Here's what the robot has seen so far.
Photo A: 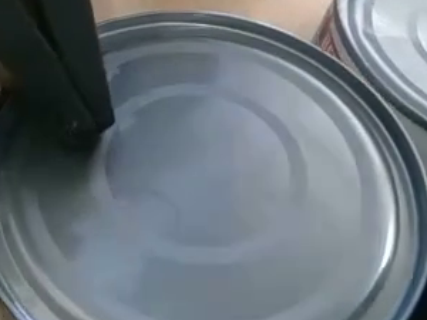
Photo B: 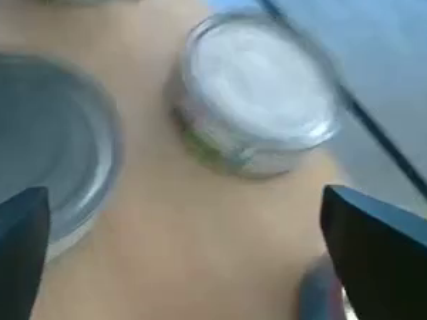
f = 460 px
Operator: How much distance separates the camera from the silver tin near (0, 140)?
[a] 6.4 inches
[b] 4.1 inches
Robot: [a] 6.4 inches
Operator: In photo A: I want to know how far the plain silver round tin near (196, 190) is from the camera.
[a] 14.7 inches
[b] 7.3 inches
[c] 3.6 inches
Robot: [c] 3.6 inches
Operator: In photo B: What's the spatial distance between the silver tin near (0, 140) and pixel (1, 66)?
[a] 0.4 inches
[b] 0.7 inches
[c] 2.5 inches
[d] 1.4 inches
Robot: [d] 1.4 inches
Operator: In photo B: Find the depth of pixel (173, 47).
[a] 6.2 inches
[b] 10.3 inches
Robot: [b] 10.3 inches
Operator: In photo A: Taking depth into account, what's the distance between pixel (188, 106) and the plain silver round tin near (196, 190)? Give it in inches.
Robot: 0.8 inches.
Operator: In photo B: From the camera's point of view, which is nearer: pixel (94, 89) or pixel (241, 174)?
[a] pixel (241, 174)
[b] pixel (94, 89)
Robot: [b] pixel (94, 89)
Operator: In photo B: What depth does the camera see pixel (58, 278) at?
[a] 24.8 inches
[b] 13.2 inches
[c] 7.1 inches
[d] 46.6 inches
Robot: [c] 7.1 inches
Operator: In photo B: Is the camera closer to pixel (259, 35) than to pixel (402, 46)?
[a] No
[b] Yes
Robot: [b] Yes
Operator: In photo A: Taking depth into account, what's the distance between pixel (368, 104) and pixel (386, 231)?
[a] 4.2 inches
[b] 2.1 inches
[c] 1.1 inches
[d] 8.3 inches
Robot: [c] 1.1 inches
